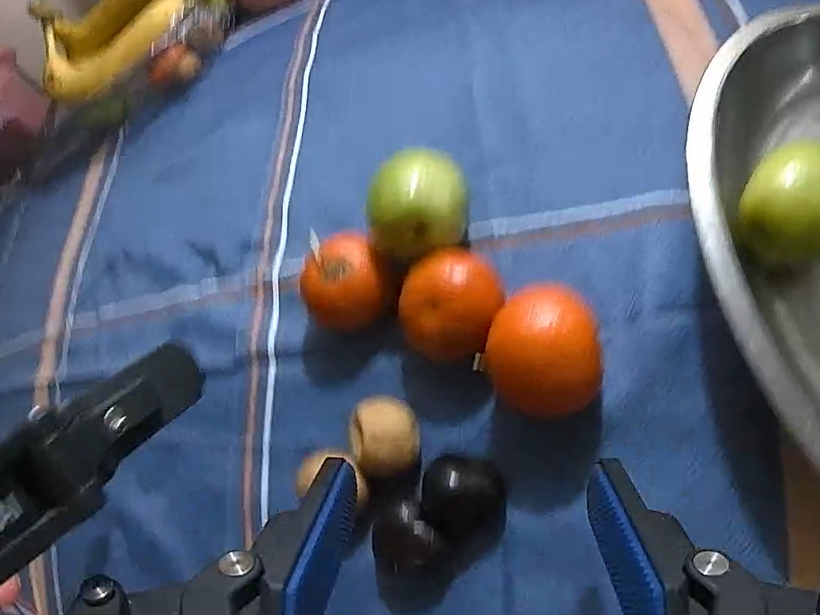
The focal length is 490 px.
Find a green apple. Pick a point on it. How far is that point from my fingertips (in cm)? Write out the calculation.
Where the fingertips would meet: pixel (471, 478), depth ≈ 12.9 cm
Green apple: pixel (418, 202), depth ≈ 15.4 cm
Forward = object depth − fingertip depth = 15.4 − 12.9 = 2.5 cm
Right of the fingertips ≈ -1.7 cm
Down from the fingertips ≈ -8.2 cm
Total distance = √(forward² + right² + down²) = √(2.5² + (-1.7)² + (-8.2)²) = 8.7 cm
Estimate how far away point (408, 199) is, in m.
0.155
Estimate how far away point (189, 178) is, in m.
0.254
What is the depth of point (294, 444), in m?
0.181
